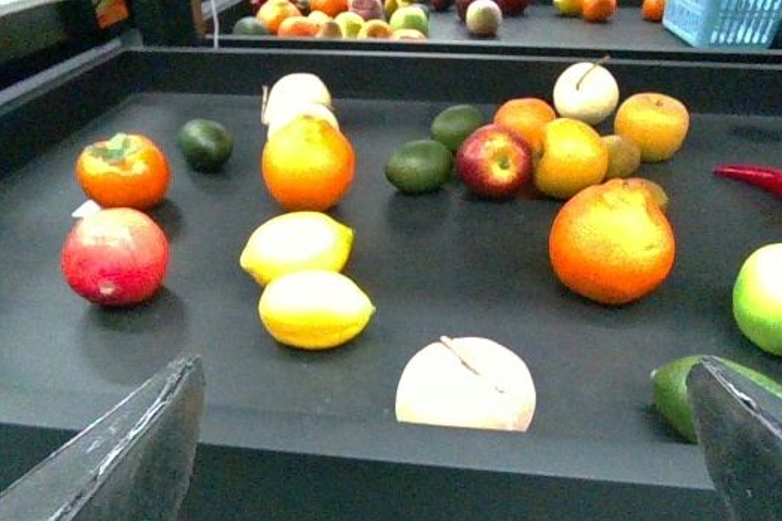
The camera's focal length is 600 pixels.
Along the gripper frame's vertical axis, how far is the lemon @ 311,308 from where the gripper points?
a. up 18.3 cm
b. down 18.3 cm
b.
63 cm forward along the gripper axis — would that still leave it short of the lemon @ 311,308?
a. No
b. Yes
a.
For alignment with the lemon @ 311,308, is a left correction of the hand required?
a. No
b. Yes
b.
